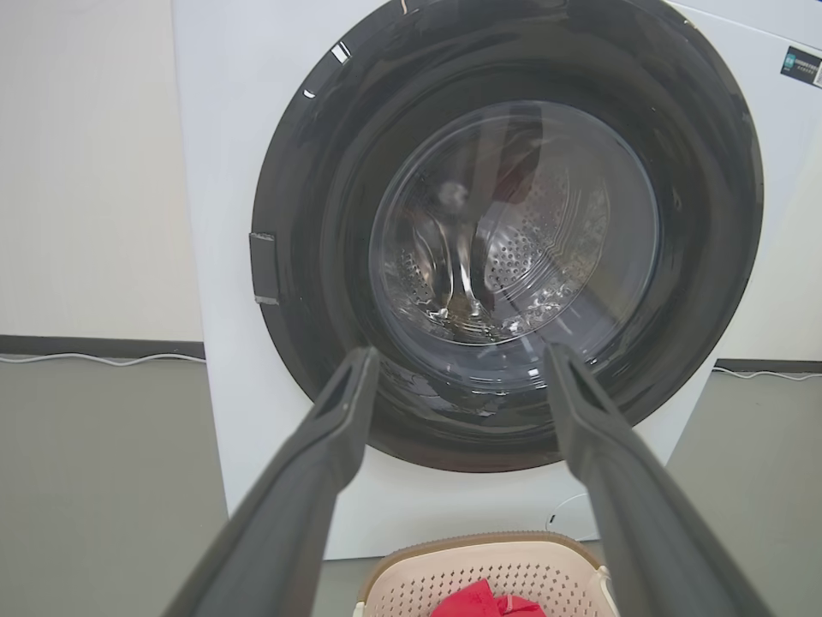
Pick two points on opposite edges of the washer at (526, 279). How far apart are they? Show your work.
Physical size ≈ 52.8 cm
Endpoints: (199, 279), (747, 279)
Apparent size = 747 - 199 = 548 px
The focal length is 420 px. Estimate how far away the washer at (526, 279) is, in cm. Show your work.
Distance = focal length × physical size / apparent size = 420 × 52.8 / 548 = 40.5 cm
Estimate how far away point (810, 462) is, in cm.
79.2
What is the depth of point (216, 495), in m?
0.605
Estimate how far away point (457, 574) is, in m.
0.472
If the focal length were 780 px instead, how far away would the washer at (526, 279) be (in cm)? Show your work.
Distance = focal length × physical size / apparent size = 780 × 52.8 / 548 = 75.2 cm
